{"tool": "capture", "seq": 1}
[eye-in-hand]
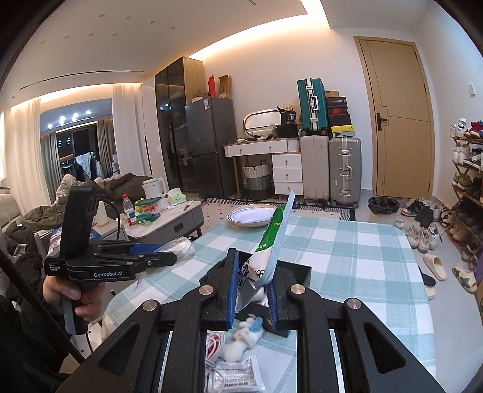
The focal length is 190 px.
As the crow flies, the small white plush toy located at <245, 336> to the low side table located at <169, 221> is 98.5 cm.
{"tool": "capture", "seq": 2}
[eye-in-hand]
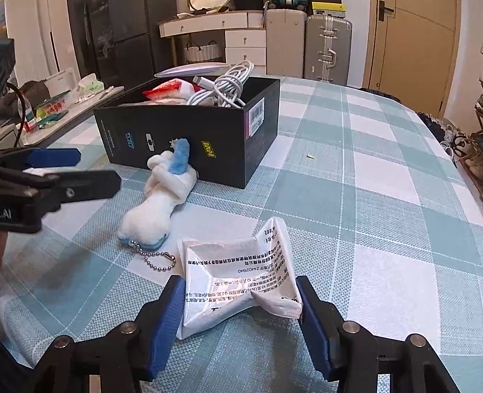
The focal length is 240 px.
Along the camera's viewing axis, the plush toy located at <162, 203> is 17.5 cm out.
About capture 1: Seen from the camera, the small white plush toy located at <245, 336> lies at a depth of 23.8 cm.
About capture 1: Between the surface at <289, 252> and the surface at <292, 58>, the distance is 252.3 cm.
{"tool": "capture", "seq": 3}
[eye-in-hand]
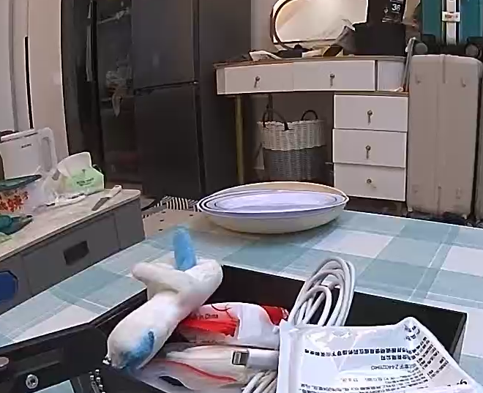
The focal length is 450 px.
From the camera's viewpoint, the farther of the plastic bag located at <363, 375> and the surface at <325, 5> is the surface at <325, 5>.
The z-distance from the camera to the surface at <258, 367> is 18.8 cm.
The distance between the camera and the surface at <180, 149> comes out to 249.7 cm.
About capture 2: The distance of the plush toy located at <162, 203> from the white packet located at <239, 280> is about 9.0 cm.
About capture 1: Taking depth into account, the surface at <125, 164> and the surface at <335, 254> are 386.0 cm apart.
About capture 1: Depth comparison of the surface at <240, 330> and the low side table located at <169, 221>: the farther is the low side table located at <169, 221>.
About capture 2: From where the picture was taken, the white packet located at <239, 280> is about 12.0 cm away.
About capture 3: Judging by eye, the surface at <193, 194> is 252.7 cm from the camera.
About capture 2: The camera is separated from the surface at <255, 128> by 20.4 cm.
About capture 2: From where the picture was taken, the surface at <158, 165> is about 18.4 cm away.
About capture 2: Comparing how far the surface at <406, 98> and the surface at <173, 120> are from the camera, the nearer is the surface at <173, 120>.
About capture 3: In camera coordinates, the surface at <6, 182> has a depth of 123.4 cm.
